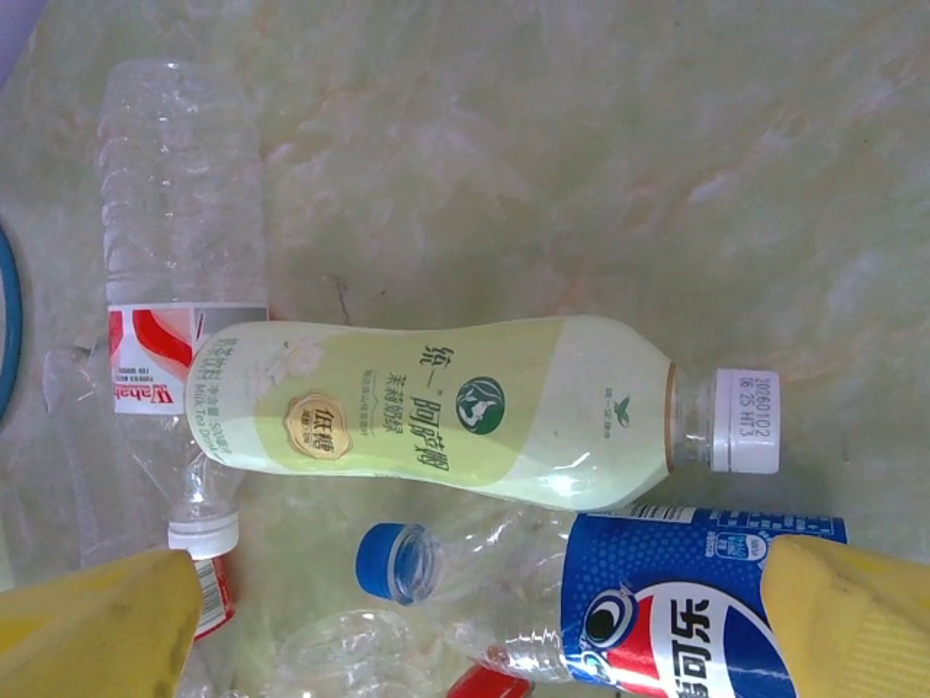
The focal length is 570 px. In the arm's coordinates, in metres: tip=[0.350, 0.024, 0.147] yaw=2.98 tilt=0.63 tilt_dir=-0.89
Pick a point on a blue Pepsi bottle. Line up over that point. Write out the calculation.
Blue Pepsi bottle: pixel (683, 596)
Going straight down, the gripper lands at: (606, 469)
Error right in the image ≈ 0.019 m
Error up in the image ≈ -0.035 m
Image right, in the arm's axes = (cos(yaw), sin(yaw)) = (cos(2.98), sin(2.98)) = (-0.987, 0.161)
Image up, in the arm's axes = (-sin(yaw), cos(yaw)) = (-0.161, -0.987)
Move = error right × image right + error up × image up = 0.019 × (-0.987, 0.161) + (-0.035) × (-0.161, -0.987) = (-0.013, 0.038) m
New position = tip + move = (0.350, 0.024) + (-0.013, 0.038) = (0.337, 0.062) m
Distance to move = √((-0.013)² + 0.038²) = 0.040 m
Already lined up (within 0.02 m)? 0.040 ≥ 0.02, so no
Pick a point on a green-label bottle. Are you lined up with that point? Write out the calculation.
Green-label bottle: pixel (438, 415)
Going straight down, the gripper lands at: (606, 469)
Error right in the image ≈ -0.053 m
Error up in the image ≈ 0.014 m
Image right, in the arm's axes = (cos(yaw), sin(yaw)) = (cos(2.98), sin(2.98)) = (-0.987, 0.161)
Image up, in the arm's axes = (-sin(yaw), cos(yaw)) = (-0.161, -0.987)
Move = error right × image right + error up × image up = -0.053 × (-0.987, 0.161) + 0.014 × (-0.161, -0.987) = (0.050, -0.022) m
New position = tip + move = (0.350, 0.024) + (0.050, -0.022) = (0.400, 0.002) m
Distance to move = √(0.050² + (-0.022)²) = 0.055 m
Lined up (within 0.02 m)? 0.055 ≥ 0.02, so no
